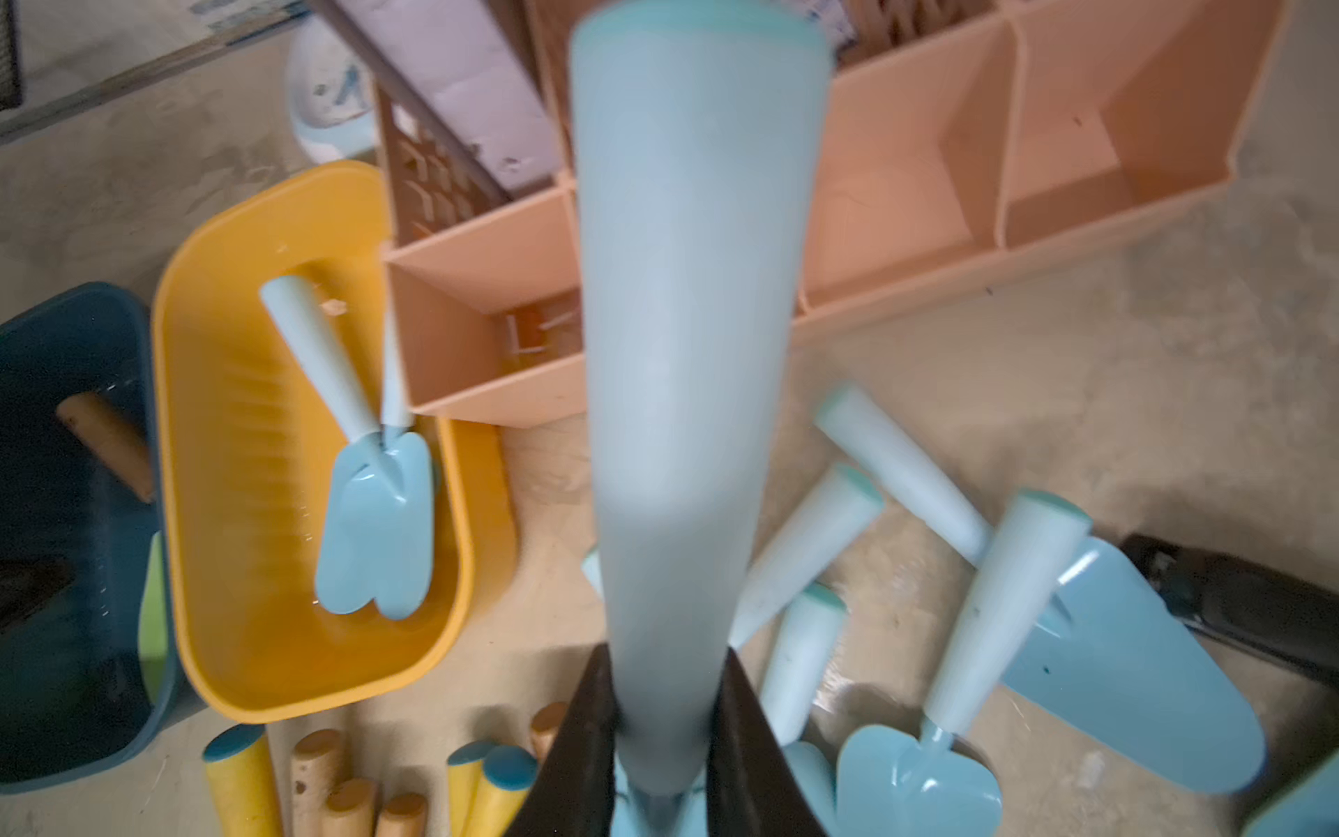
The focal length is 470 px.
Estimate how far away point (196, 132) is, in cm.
36.7
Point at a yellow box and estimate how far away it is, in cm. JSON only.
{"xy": [276, 660], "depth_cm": 24.9}
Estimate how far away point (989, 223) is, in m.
0.19
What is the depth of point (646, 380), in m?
0.05
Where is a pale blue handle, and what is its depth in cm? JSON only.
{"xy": [286, 294], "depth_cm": 27.6}
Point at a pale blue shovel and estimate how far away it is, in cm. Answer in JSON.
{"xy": [379, 513], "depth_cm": 27.4}
